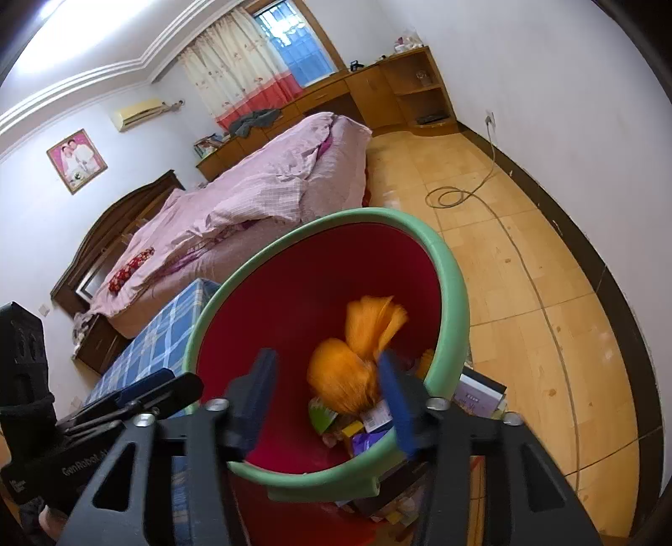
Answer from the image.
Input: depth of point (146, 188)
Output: 222.3 centimeters.
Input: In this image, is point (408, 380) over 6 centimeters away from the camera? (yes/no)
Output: Yes.
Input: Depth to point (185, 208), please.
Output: 187.4 centimeters.
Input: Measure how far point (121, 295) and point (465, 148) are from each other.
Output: 256.8 centimeters.
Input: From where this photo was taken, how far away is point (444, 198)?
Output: 120.8 centimeters.
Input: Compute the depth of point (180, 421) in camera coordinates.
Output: 6.8 centimeters.
